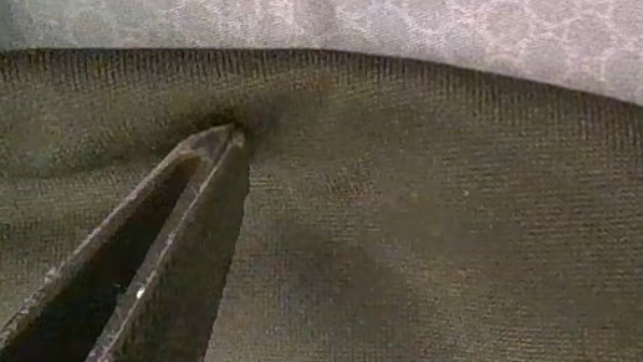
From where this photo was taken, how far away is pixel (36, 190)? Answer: I'd say 14.4 cm.
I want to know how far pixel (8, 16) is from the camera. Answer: 15.3 cm or so.
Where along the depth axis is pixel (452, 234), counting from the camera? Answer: It's about 12.8 cm away.
